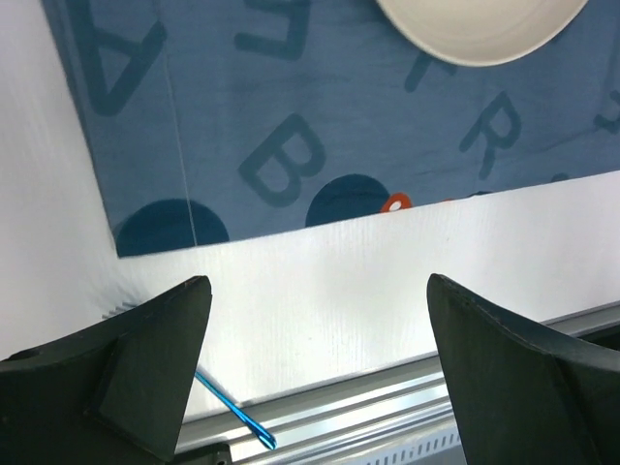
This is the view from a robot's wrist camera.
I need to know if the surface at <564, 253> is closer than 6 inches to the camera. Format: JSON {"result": false}
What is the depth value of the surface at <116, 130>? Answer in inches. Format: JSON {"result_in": 8.6}
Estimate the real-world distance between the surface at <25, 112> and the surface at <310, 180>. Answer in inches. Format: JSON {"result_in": 6.6}
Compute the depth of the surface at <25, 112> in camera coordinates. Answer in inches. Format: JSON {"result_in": 7.9}
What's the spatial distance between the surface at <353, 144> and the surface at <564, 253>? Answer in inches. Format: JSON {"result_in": 11.0}
